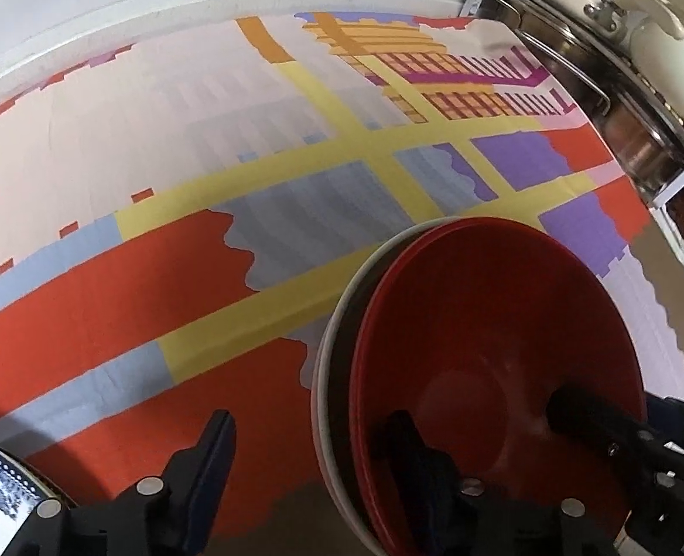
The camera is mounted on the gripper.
- Taking depth into account, what's the distance between point column 277, row 29 and point column 489, row 125 in cm? Roughly is fine. Say it as you would aloud.
- Twenty-three centimetres
- Range to point column 52, row 214 in cm? Roughly is fine. Say it as you would aloud.
- Seventeen centimetres
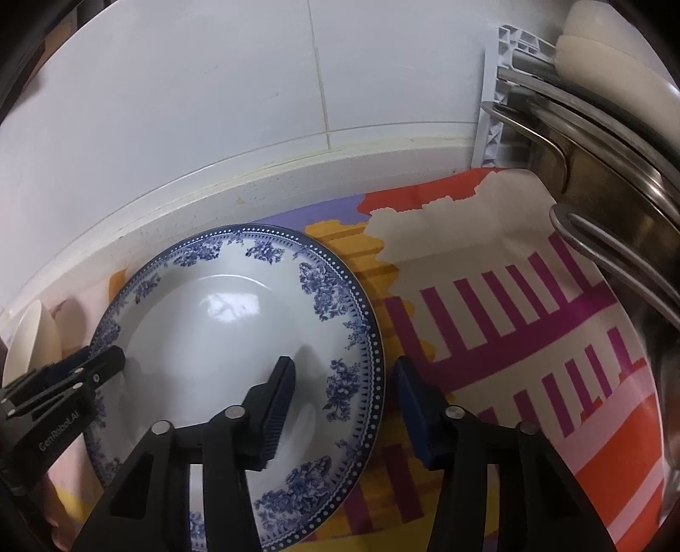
- Taking depth into account, what's the distance between point column 402, row 401 and point column 139, row 216 in cm? Roughly is fine. Say it as you would aloud.
- Twenty-four centimetres
- Range to point column 250, row 315 in cm? Roughly is fine. Say it as you would aloud.
- Fifteen centimetres
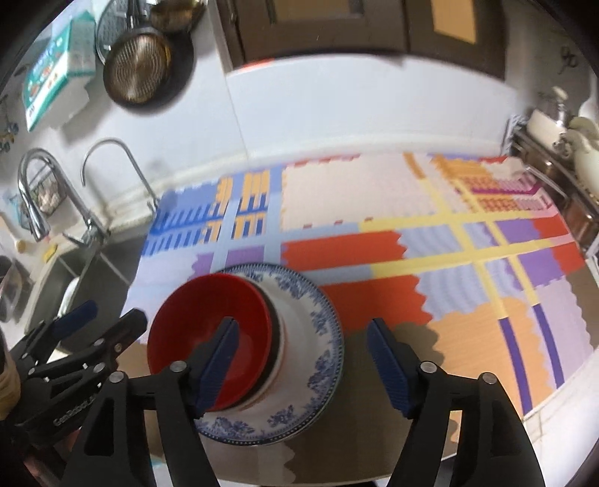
- Taking depth into account, what's the distance between point column 257, row 283 and point column 223, row 425 in cm? Roughly is fine. Say it as you would aloud.
- Seventeen centimetres
- Range to point column 461, row 290 in cm? Roughly is fine. Say it as you would aloud.
- Twenty-five centimetres
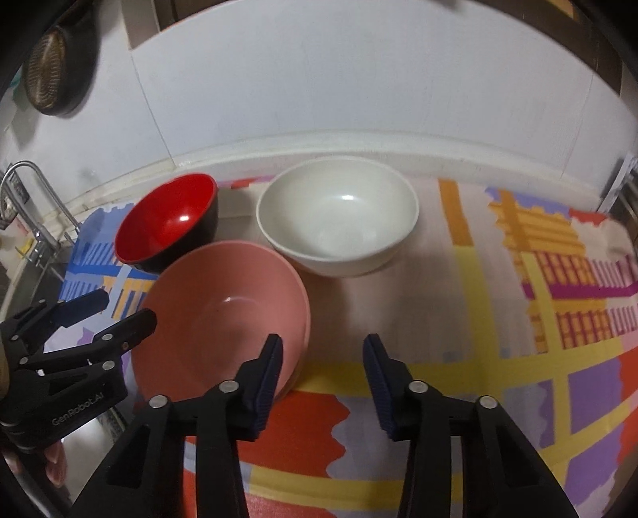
- Taking depth into account, what's the distance between point column 129, row 173 and point column 259, row 205 in cm? Roughly is fine. Say it as you would aloud.
- Thirty-one centimetres
- Range to point column 129, row 173 in cm? Roughly is fine. Say it as you would aloud.
- Twenty-nine centimetres
